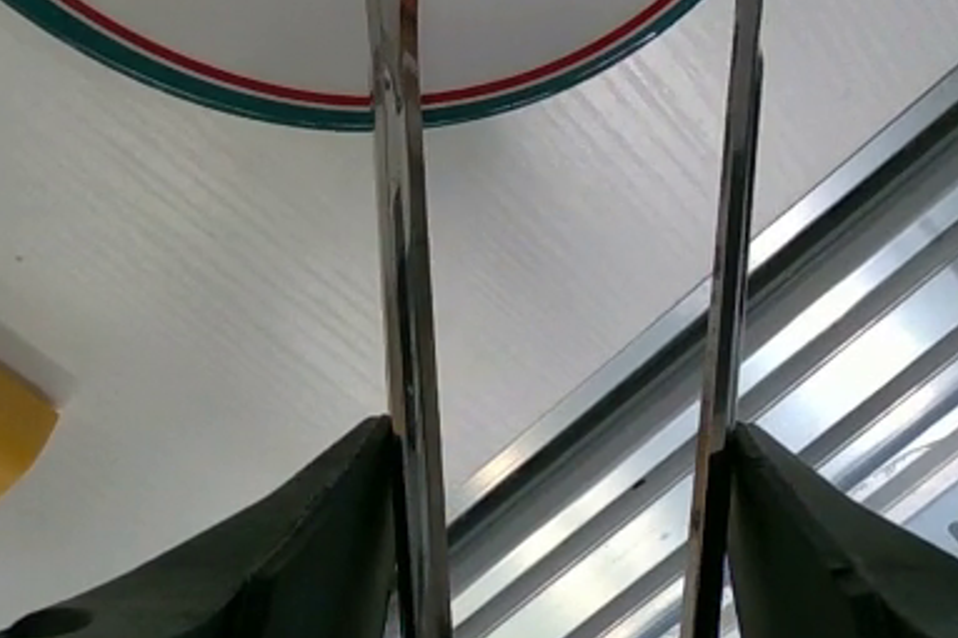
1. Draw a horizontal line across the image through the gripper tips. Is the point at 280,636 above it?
No.
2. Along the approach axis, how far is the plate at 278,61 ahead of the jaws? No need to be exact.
4 in.
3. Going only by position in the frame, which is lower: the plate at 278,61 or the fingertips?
The fingertips.
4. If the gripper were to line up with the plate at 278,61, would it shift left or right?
Left.
